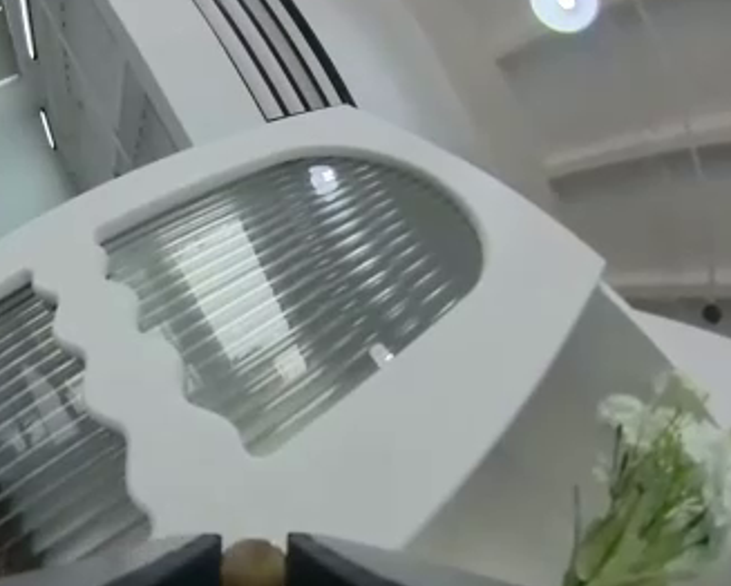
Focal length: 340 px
Operator: Estimate the camera's range to the small brass knob seen at [253, 569]. Report lengths in inches.
Robot: Approximately 3.2 inches
Operator: Estimate the camera's range to point [217, 159]. Report lengths in inches.
Robot: Approximately 10.0 inches
Operator: Estimate the camera's range to point [282, 450]. Report lengths in inches.
Robot: Approximately 4.6 inches
Operator: Estimate the camera's range to point [280, 139]. Report lengths in inches.
Robot: Approximately 11.5 inches
Operator: Estimate the camera's range to point [443, 101]. Report lengths in inches.
Robot: Approximately 125.8 inches
Operator: Estimate the camera's range to point [141, 142]. Report lengths in inches.
Robot: Approximately 99.4 inches
Operator: Camera distance of point [267, 115]? Report lengths in inches.
Robot: Approximately 80.1 inches
